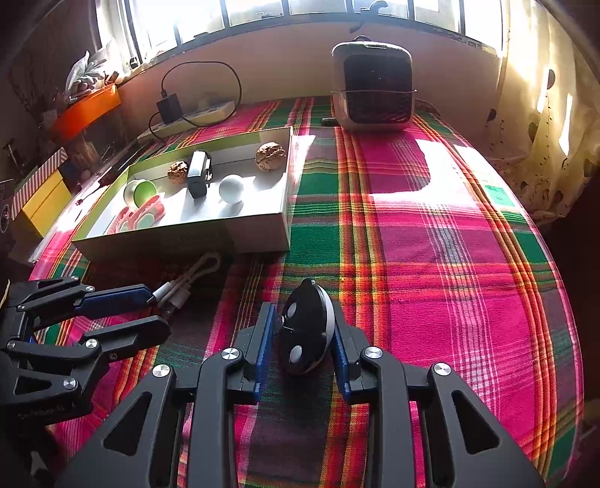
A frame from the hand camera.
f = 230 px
The spot at pixel <347, 328> and the spot at pixel <347, 96>: distance?
Options: 12.3 cm | 18.3 cm | 27.4 cm
Answer: 27.4 cm
How much more distant than the spot at pixel <226, 234> is the spot at pixel <347, 96>?
Options: 9.1 cm | 12.9 cm
Answer: 9.1 cm
In this picture, how far from the camera is the spot at pixel <391, 264>?
Options: 14.3 cm | 6.8 cm | 9.9 cm
Answer: 14.3 cm
For my depth test, please say which of the spot at pixel <311, 184> and the spot at pixel <251, 251> is the farther object.
Options: the spot at pixel <311, 184> | the spot at pixel <251, 251>
Answer: the spot at pixel <311, 184>
